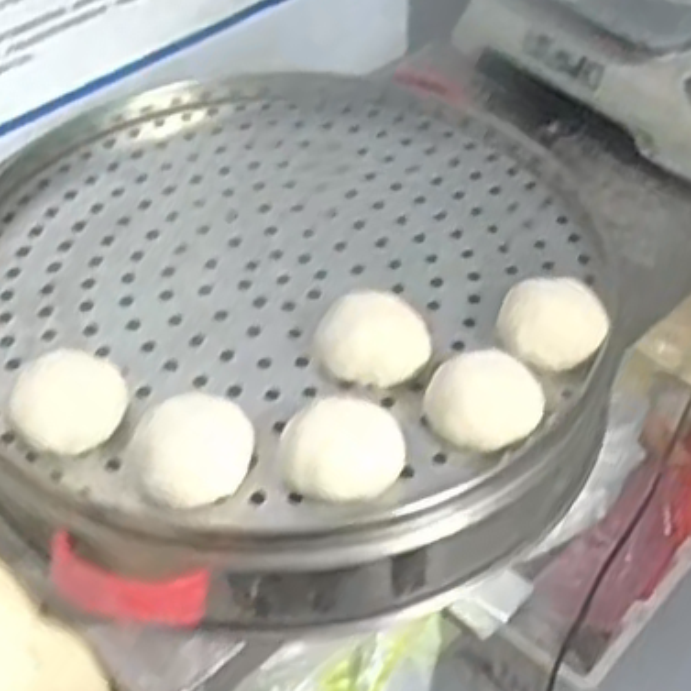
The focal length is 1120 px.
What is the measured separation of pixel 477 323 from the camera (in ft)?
2.60

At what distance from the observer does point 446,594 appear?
2.415 ft

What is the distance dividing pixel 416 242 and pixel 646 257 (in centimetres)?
24.3

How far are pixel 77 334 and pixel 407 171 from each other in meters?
0.30

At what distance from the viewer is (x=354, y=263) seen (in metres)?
0.83

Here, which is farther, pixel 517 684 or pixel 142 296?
pixel 517 684

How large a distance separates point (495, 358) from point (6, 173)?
17.61 inches

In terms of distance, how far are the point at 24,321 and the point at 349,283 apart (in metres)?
0.23

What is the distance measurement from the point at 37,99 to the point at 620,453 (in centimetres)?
65.9

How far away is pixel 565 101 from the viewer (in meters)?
1.07

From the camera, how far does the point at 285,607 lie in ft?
2.25

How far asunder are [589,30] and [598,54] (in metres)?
0.02

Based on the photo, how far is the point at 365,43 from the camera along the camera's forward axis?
111.1 cm

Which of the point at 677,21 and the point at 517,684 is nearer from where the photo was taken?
the point at 677,21

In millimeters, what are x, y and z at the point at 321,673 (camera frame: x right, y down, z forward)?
(-21, 286, 982)

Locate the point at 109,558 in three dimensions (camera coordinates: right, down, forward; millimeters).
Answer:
(-138, 124, 660)

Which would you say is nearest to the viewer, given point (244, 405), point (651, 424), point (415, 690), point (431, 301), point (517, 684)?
point (244, 405)

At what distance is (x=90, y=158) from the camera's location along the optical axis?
0.93 metres

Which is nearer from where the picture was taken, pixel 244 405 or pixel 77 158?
pixel 244 405

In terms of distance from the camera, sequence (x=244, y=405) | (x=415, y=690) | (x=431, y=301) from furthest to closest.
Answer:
(x=415, y=690)
(x=431, y=301)
(x=244, y=405)

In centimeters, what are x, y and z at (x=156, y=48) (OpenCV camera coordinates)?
(-15.8, -24.8, 94.1)

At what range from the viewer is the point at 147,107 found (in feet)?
3.14

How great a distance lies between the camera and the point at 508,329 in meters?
0.74
